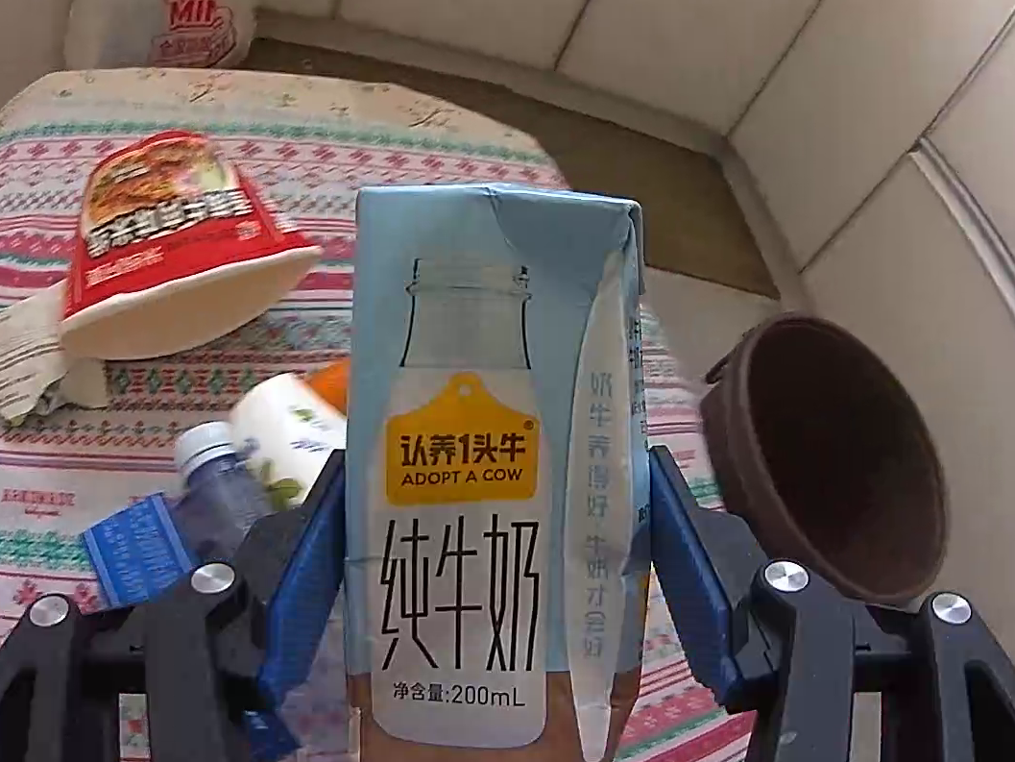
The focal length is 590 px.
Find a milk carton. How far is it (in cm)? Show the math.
Pixel: (498, 480)
Edges: (347, 492), (647, 492)
Apparent size = 647 − 347 = 300 px
Physical size ≈ 5.2 cm
Distance from the camera = focal length × physical size / apparent size = 590 × 5.2 / 300 = 10.2 cm
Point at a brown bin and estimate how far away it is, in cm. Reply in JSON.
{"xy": [824, 454], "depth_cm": 54.0}
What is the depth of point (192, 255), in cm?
25.2
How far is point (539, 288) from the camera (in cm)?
10.2
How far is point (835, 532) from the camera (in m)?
0.508
